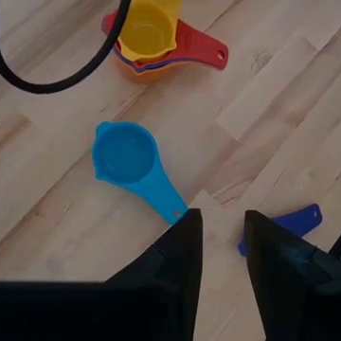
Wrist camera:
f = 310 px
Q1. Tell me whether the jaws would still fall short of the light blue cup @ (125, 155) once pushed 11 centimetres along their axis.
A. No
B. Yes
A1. B. Yes

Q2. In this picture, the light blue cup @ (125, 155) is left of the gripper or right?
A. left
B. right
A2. A. left

